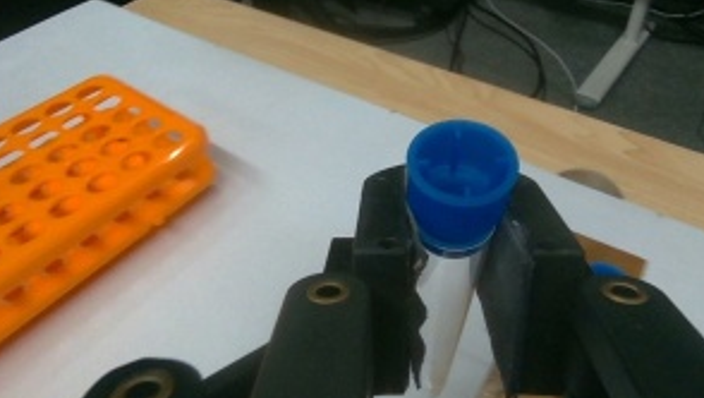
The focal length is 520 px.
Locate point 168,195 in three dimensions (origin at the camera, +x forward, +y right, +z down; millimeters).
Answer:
(332, -112, -3)

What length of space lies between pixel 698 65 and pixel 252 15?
1426 mm

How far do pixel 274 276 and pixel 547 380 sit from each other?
0.791 feet

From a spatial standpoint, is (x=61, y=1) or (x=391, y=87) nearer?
(x=391, y=87)

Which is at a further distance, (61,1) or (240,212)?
(61,1)

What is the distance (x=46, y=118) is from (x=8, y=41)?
0.252 meters

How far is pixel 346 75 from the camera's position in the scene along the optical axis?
480 millimetres

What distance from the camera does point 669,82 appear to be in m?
1.394

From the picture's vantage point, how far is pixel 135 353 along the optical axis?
284 millimetres

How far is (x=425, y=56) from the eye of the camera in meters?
1.603

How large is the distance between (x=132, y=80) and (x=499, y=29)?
4.789 feet

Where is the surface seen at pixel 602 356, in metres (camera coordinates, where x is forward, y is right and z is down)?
(0.060, 0.030, 0.019)

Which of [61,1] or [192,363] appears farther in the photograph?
[61,1]

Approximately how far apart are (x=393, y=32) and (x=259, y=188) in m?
1.442

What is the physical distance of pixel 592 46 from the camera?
1.560 m

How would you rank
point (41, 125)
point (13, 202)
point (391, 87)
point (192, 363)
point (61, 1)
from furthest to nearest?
point (61, 1) → point (391, 87) → point (41, 125) → point (13, 202) → point (192, 363)

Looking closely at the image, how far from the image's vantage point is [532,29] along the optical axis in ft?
5.434

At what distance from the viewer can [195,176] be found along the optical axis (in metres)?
0.341

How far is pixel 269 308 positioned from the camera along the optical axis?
29.3cm

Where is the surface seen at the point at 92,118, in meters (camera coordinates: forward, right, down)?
(0.349, -0.167, -0.052)

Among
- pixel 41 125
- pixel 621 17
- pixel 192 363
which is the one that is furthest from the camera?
pixel 621 17

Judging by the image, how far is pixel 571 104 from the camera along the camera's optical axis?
137.7cm

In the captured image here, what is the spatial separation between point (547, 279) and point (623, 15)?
193.3cm
